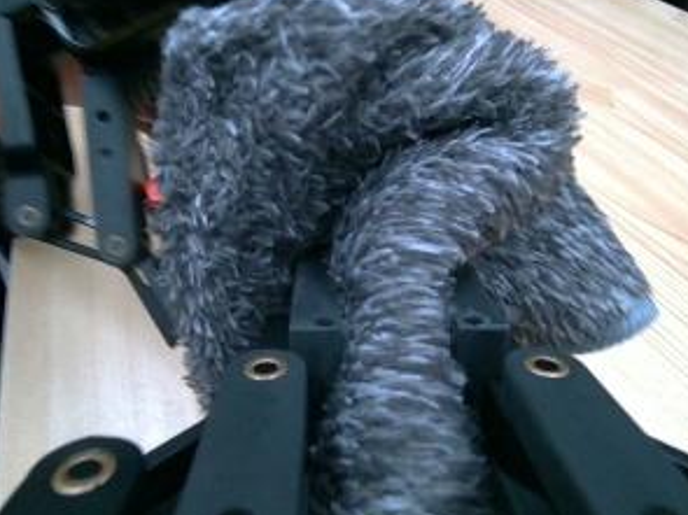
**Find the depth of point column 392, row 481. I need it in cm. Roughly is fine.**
About 7cm.

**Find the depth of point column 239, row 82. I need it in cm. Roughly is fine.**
About 8cm.

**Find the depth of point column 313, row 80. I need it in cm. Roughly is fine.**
About 8cm.

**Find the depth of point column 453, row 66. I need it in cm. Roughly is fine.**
About 8cm.

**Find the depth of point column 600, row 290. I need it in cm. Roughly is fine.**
About 10cm.

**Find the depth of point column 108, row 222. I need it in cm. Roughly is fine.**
About 12cm.

